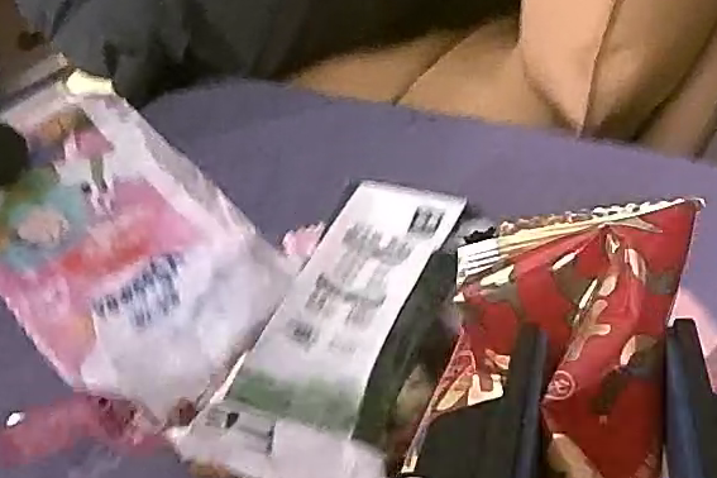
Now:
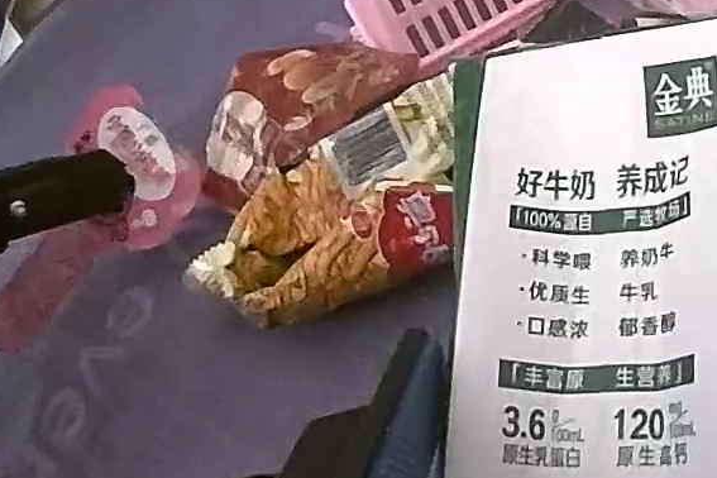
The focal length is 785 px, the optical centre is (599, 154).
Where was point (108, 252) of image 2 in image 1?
[91, 402]
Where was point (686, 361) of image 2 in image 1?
out of view
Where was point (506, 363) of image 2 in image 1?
out of view
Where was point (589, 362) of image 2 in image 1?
out of view
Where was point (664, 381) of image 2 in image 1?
out of view
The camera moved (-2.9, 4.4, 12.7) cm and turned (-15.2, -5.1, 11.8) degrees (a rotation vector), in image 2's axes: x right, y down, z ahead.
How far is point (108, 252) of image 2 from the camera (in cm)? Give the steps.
Same point in image 1: (91, 402)
Lens distortion: too large to triangulate
Depth by eye: about 22.8 cm
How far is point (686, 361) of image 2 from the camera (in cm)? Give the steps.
Same point in image 1: out of view, so can't triangulate
Depth by eye: about 10.6 cm
